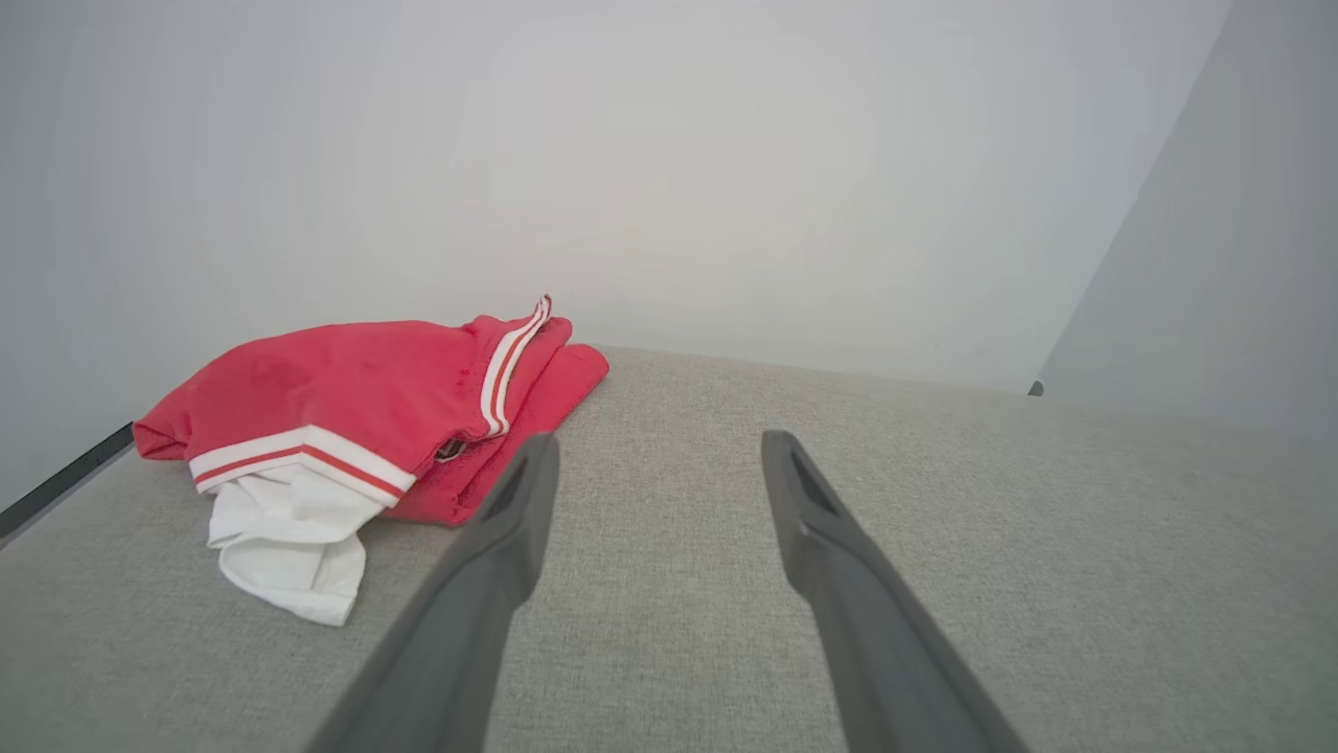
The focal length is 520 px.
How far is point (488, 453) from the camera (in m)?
0.280
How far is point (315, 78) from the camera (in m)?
0.553
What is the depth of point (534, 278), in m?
0.673
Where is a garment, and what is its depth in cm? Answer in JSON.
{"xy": [345, 407], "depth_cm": 23.7}
